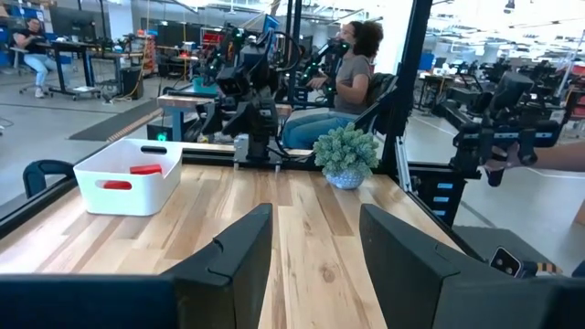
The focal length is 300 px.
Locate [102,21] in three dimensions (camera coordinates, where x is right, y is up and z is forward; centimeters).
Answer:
(-275.0, 209.3, 420.2)

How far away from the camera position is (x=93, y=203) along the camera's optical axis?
50.4 centimetres

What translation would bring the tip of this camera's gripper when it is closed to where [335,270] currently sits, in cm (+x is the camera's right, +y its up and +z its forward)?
(5.1, -13.4, 33.0)

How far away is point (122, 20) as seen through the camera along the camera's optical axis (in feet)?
13.917

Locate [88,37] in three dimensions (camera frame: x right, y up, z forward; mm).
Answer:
(-2965, 1873, 4209)

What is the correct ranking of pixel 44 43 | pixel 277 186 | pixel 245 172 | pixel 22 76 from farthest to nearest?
1. pixel 22 76
2. pixel 44 43
3. pixel 245 172
4. pixel 277 186

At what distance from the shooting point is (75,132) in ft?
11.294

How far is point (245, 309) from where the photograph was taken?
0.065 meters

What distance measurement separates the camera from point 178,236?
0.477m

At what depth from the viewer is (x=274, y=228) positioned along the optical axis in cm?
52.8

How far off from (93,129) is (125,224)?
151.46 inches

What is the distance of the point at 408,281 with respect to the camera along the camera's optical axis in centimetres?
7.3

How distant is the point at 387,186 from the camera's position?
29.68 inches

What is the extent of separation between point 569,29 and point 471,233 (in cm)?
380.7

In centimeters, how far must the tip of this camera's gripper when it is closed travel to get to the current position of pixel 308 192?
57.3

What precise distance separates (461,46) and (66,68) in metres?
6.109

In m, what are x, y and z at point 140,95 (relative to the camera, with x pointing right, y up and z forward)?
(-2.501, 1.165, 4.774)

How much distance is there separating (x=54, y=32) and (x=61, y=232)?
16.726 feet

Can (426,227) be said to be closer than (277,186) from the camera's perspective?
Yes

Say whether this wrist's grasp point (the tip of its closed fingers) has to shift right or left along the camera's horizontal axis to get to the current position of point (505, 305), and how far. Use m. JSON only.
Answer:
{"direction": "right", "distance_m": 0.022}

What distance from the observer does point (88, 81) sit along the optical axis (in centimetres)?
468.1

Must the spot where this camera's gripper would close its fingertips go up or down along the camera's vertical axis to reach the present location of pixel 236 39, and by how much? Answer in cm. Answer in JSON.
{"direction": "up", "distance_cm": 28.6}

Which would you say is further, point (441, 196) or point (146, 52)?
point (146, 52)

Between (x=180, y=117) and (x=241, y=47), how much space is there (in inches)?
50.85

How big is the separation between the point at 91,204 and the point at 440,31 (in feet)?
16.840

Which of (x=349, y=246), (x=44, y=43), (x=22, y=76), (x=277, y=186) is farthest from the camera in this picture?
(x=22, y=76)

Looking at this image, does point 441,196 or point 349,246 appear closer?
point 349,246
